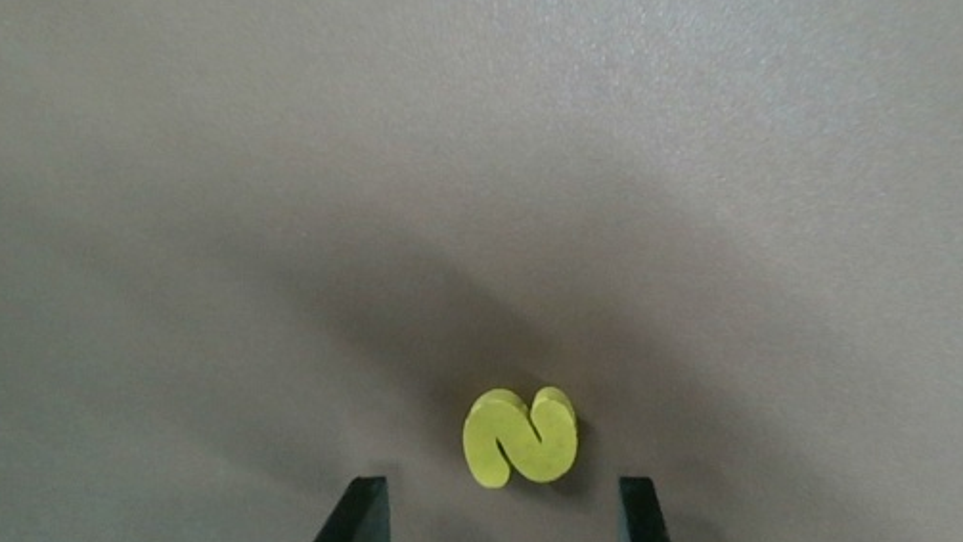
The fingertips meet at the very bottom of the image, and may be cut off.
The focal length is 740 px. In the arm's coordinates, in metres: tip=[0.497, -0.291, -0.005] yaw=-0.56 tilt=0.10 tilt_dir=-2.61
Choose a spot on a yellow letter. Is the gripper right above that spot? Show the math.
Yellow letter: pixel (500, 437)
Spot straight below the gripper: (503, 503)
Offset right in the image ≈ 0.000 m
Offset up in the image ≈ 0.019 m
Image right, in the arm's axes = (cos(yaw), sin(yaw)) = (cos(-0.56), sin(-0.56)) = (0.847, -0.531)
Image up, in the arm's axes = (-sin(yaw), cos(yaw)) = (0.531, 0.847)
Move = offset right × image right + offset up × image up = 0.000 × (0.847, -0.531) + 0.019 × (0.531, 0.847) = (0.010, 0.016) m
Goal = tip + move = (0.497, -0.291) + (0.010, 0.016) = (0.507, -0.275) m
Length of the move = √(0.010² + 0.016²) = 0.019 m
Lined up (within 0.02 m)? 0.019 < 0.02, so yes
